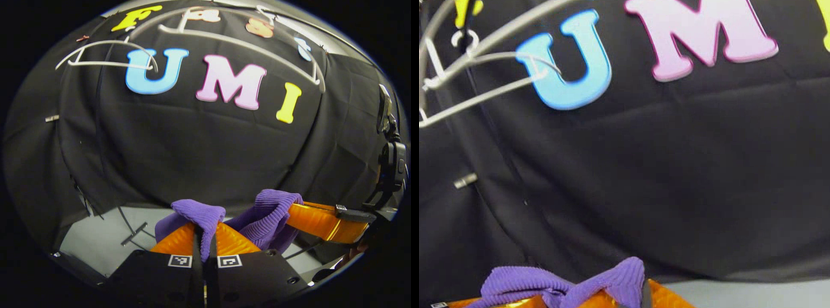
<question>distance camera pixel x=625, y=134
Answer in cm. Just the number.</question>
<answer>74.1</answer>
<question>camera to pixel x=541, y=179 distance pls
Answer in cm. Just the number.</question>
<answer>94.1</answer>
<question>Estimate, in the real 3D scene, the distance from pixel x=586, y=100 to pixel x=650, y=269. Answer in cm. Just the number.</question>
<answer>83.2</answer>
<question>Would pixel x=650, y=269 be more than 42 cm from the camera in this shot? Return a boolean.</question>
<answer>True</answer>
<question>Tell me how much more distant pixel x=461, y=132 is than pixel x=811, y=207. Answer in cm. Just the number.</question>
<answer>30.3</answer>
